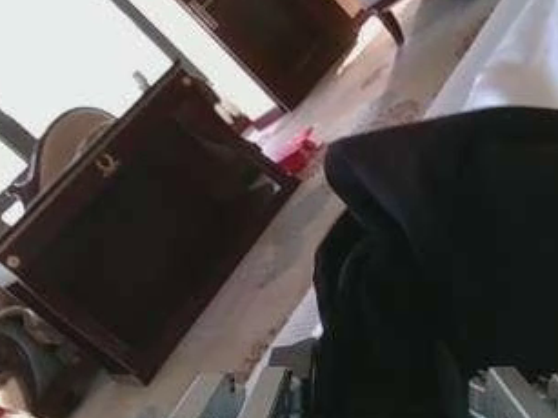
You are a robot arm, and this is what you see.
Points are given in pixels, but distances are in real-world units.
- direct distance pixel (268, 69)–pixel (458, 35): 80.2 in.
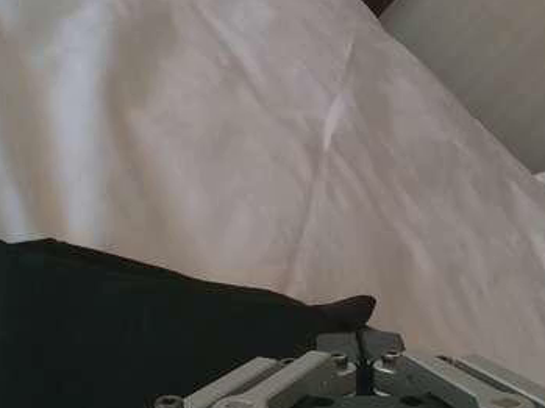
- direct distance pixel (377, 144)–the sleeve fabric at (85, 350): 19.5 in.
